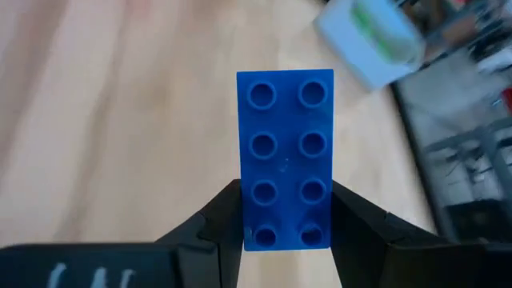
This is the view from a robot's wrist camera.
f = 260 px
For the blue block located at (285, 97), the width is 0.03 m.
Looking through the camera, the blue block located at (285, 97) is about 0.08 m away.
